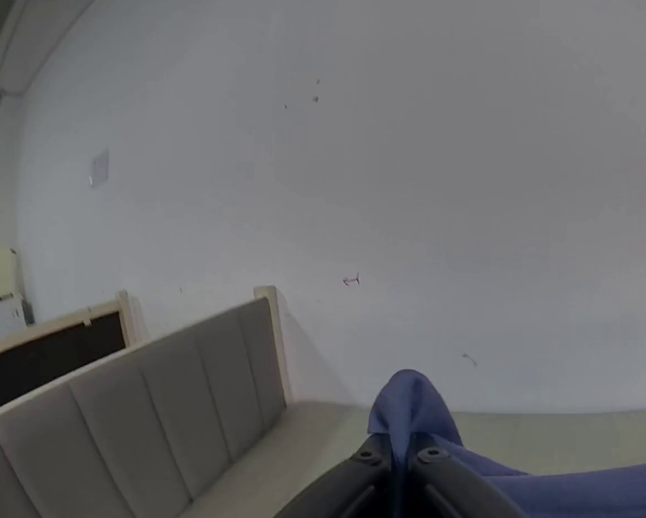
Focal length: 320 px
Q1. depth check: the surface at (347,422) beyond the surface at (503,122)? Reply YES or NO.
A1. YES

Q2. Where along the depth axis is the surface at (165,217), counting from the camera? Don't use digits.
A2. one hundred twenty-two centimetres

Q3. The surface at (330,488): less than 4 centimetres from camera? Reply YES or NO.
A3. NO

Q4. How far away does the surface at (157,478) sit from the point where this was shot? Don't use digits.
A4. forty-nine centimetres

